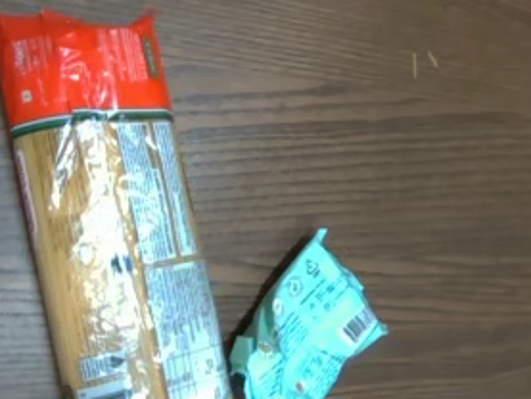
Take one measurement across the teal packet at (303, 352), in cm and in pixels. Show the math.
Physical span ≈ 6.5 cm
Opposite edges: (256, 311), (334, 379)
Span in the image = sqrt((334 - 256)^2 + (379 - 311)^2) = 103 px
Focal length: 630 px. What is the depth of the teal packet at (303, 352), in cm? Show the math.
Distance = focal length * physical span / span in the image = 630 * 6.5 / 103 = 39.8 cm
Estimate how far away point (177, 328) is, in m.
0.330
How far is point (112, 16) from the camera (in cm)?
36.3
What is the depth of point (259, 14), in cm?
41.1
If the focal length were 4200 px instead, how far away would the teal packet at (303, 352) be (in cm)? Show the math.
Distance = focal length * physical span / span in the image = 4200 * 6.5 / 103 = 265.0 cm
